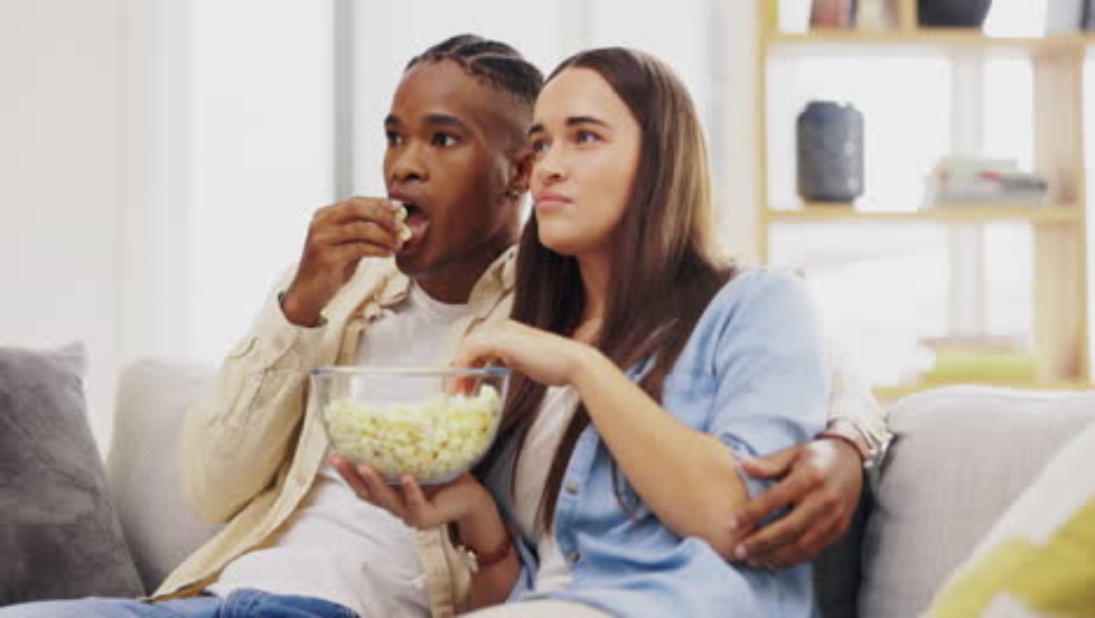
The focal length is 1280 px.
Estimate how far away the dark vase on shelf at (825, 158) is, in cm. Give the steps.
Opposite edges: (829, 100), (829, 203)
Actual size: about 26.7 cm
Size in the image = 203 - 100 = 103 px
Distance from the camera = focal length * actual size / size in the image = 1280 * 26.7 / 103 = 331.8 cm
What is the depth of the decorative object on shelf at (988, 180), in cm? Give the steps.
Opposite edges: (928, 184), (1047, 183)
Actual size: about 31.4 cm
Size in the image = sqrt((1047 - 928)^2 + (184 - 183)^2) = 119 px
Distance from the camera = focal length * actual size / size in the image = 1280 * 31.4 / 119 = 337.7 cm
